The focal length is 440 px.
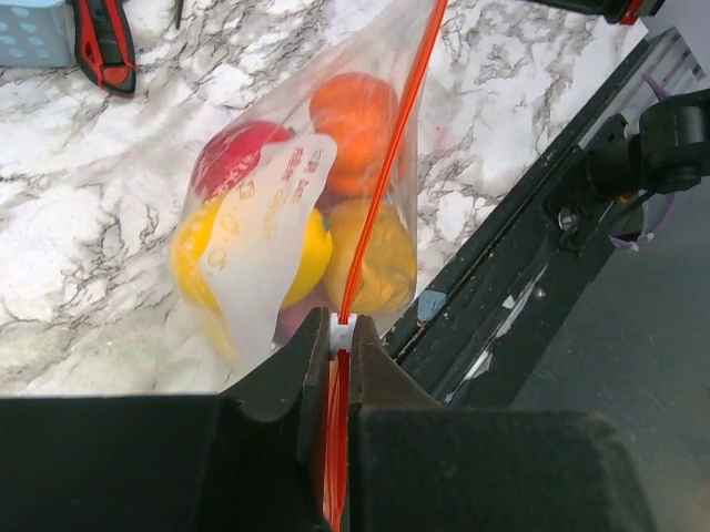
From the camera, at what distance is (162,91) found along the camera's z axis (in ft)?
1.151

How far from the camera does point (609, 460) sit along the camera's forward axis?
0.031 m

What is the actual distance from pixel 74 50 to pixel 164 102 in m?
0.067

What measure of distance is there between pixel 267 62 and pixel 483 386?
37.4 cm

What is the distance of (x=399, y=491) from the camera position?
29 mm

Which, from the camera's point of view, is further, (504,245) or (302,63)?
(504,245)

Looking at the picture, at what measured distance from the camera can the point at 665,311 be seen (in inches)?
22.27

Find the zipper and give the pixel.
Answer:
[382,178]

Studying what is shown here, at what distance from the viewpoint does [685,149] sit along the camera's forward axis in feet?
1.334

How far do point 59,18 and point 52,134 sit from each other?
0.083m

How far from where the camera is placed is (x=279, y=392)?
7.9cm

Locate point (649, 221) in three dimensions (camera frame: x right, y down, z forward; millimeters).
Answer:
(390, -67, 576)

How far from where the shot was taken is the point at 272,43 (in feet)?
1.290

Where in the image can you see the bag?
(261, 239)

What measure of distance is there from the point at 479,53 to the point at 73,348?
493 mm

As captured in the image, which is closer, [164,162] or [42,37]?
[42,37]

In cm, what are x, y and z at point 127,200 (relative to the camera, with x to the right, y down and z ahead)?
(-17.8, -5.5, 33.2)

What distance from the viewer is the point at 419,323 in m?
0.426

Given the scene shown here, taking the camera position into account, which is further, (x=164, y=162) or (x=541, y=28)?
(x=541, y=28)
